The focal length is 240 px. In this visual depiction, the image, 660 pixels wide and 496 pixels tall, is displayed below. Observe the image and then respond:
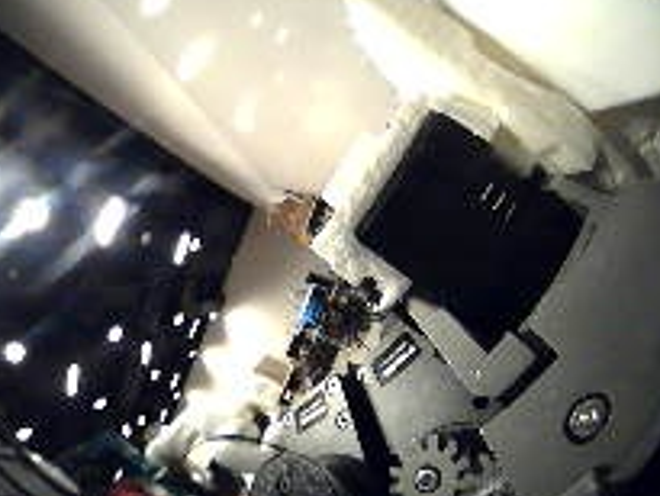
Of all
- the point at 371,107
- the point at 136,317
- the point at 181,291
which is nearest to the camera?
the point at 371,107

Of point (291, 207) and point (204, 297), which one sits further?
point (204, 297)

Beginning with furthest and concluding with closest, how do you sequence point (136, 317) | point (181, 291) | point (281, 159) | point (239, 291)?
point (239, 291), point (181, 291), point (136, 317), point (281, 159)

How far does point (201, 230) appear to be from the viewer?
4458mm

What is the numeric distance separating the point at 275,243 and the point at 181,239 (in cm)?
239.7

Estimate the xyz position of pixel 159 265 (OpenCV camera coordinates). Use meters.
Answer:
(-2.959, 0.420, 3.649)

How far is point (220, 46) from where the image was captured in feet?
2.367

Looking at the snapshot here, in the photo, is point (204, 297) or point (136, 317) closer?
point (136, 317)

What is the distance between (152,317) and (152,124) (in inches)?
140.26

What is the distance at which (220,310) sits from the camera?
568.1 cm

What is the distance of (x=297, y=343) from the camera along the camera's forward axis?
5.476m

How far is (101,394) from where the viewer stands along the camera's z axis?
282.3 centimetres

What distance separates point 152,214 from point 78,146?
64.26 inches

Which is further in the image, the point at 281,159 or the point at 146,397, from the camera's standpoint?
the point at 146,397

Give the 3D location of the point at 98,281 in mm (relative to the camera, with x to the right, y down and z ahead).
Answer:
(-3234, 651, 2509)

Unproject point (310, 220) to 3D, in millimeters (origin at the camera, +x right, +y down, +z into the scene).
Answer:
(-204, -292, 2634)

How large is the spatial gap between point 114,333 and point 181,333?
1903mm

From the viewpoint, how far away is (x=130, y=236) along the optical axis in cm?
288.4

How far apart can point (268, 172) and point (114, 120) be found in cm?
226.2

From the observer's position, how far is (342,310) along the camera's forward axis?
4931 millimetres

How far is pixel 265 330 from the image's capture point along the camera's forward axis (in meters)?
5.449

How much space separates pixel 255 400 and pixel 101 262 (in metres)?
4.475

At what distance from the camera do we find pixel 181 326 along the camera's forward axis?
4690 millimetres
